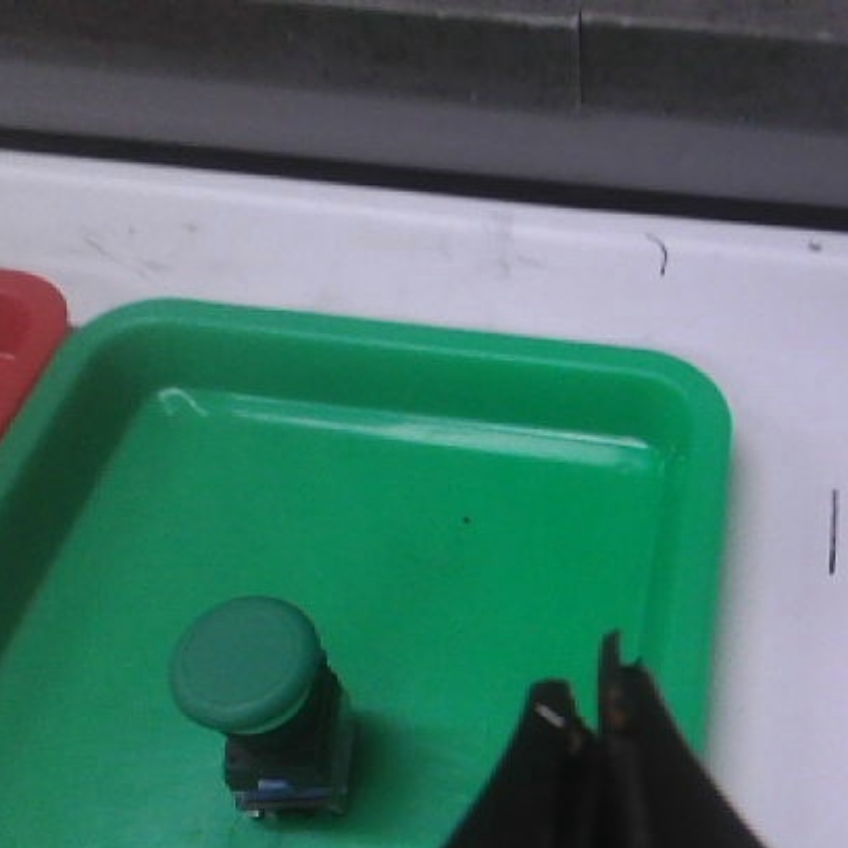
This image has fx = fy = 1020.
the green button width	3.6 centimeters
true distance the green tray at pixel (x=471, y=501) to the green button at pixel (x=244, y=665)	13.8 centimeters
